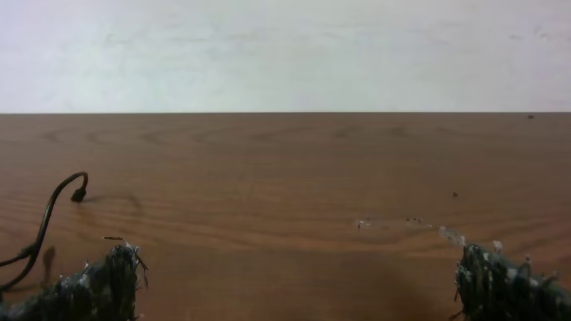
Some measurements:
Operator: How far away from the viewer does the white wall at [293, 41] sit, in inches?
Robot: Roughly 21.0 in
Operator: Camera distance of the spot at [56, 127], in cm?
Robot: Roughly 61.0 cm
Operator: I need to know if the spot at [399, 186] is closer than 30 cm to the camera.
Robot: No
